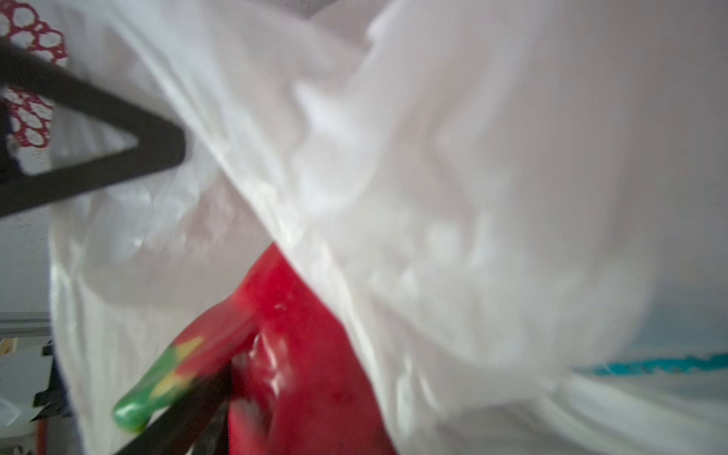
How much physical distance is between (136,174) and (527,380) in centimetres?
17.0

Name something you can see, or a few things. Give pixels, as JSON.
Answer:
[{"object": "dragon fruit", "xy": [299, 334]}, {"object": "bag", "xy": [433, 176]}]

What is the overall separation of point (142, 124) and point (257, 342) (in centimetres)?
8.2

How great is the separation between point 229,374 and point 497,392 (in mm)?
89

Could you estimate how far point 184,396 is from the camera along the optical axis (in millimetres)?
67

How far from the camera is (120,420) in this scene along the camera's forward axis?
0.199ft

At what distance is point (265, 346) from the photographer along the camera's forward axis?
79 millimetres

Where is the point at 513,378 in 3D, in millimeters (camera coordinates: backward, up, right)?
(-88, -51, 53)

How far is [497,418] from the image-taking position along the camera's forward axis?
82 mm

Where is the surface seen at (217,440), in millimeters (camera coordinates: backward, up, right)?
(-80, -64, -45)

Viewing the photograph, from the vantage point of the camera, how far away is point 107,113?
0.09m

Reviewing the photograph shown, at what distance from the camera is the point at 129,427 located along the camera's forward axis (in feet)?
0.20

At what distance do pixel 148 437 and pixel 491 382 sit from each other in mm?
96

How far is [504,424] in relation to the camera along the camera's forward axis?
3.18 inches

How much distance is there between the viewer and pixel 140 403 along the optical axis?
61 millimetres
